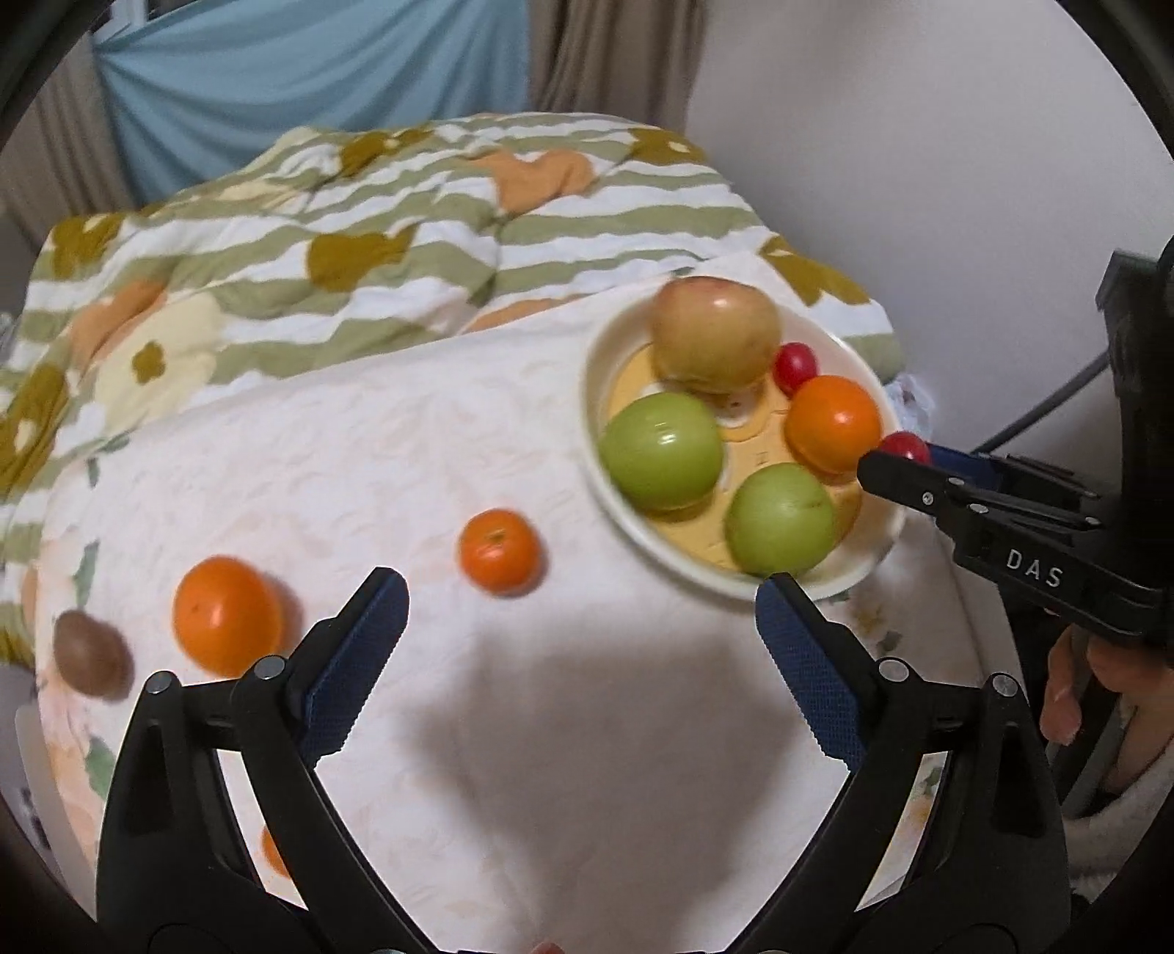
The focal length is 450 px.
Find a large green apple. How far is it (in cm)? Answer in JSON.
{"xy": [662, 452], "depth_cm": 18.5}
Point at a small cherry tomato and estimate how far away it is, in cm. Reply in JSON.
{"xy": [797, 365], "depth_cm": 25.0}
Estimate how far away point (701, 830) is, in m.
0.145
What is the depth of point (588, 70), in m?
0.919
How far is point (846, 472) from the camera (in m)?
0.217
